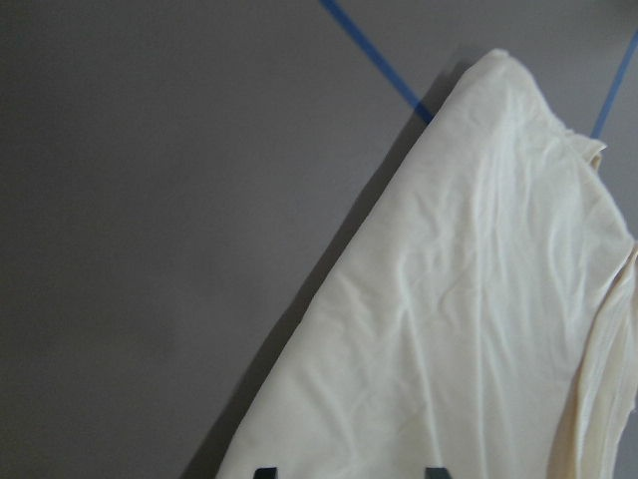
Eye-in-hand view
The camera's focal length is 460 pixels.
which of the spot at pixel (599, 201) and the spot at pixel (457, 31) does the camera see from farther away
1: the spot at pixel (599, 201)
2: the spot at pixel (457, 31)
1
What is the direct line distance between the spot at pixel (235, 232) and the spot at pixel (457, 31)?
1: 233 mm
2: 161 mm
1
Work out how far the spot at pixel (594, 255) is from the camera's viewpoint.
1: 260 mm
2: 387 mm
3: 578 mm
2
